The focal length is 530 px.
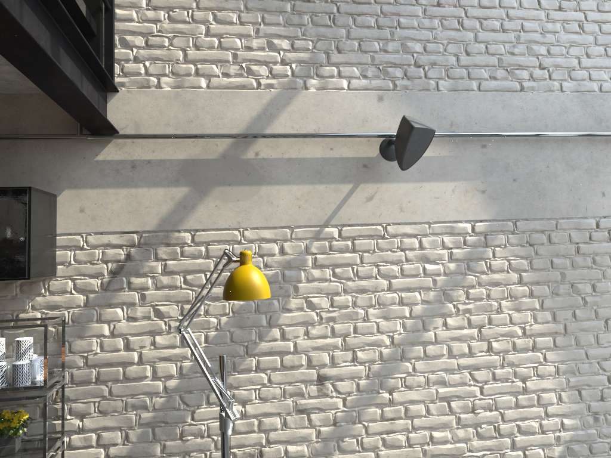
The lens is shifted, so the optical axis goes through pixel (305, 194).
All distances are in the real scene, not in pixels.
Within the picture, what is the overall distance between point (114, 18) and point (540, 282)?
2.89 metres

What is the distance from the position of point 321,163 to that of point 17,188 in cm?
154

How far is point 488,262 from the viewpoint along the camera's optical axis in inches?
123

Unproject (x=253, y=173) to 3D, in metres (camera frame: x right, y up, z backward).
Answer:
(-0.29, 0.12, -2.95)

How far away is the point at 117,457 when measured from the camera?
8.85ft

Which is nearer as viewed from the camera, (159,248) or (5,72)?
(5,72)

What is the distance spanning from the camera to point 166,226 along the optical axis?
285 centimetres

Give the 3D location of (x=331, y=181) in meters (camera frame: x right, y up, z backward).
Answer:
(0.15, 0.07, -3.01)

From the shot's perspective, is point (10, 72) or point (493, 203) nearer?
point (10, 72)

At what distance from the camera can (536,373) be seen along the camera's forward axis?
3.09 meters

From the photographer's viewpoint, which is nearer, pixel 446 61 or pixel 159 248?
pixel 159 248

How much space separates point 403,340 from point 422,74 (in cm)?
156

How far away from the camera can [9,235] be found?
2.37 meters

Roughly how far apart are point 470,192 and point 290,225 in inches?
43.2

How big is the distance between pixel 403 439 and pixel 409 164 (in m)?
1.53

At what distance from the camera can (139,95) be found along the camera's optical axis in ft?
9.50

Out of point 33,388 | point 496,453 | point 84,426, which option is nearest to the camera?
point 33,388

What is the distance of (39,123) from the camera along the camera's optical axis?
2801mm

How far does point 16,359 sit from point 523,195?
9.42 feet

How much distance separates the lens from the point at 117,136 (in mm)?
2804

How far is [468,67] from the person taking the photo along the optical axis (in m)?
3.23

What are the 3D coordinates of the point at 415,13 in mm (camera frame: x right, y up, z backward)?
(667, 1099, -3198)

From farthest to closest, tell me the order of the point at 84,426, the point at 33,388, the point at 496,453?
the point at 496,453 → the point at 84,426 → the point at 33,388
